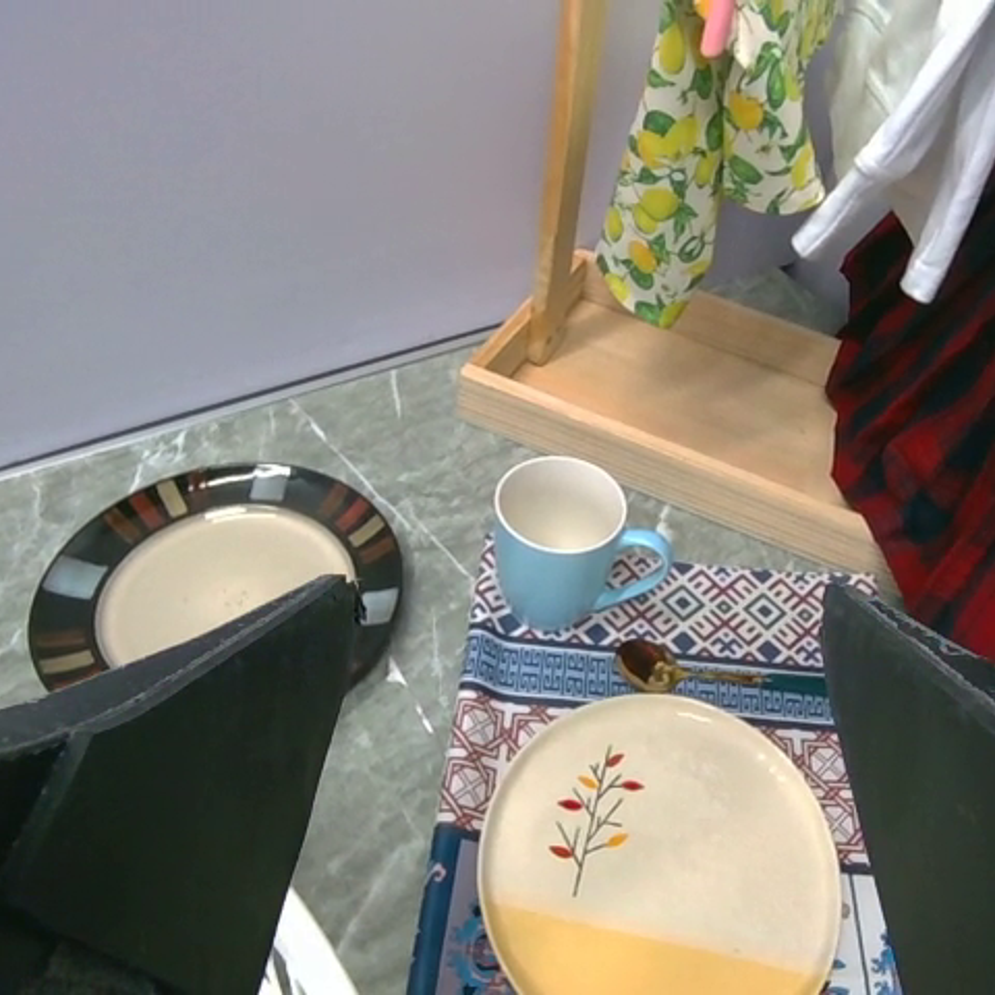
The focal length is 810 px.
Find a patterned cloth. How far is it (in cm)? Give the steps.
Location: (720, 129)
Opposite edges: (633, 132), (821, 183)
Size in pixels = √((821 − 633)² + (183 − 132)²) = 195 px
Physical size ≈ 11.1 cm
Distance = focal length × physical size ÷ size in pixels = 810 × 11.1 ÷ 195 = 46.1 cm
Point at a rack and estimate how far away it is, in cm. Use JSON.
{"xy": [707, 413], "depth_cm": 75.1}
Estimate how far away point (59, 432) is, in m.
0.616
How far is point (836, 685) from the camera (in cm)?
13.8
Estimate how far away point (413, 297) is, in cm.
73.7
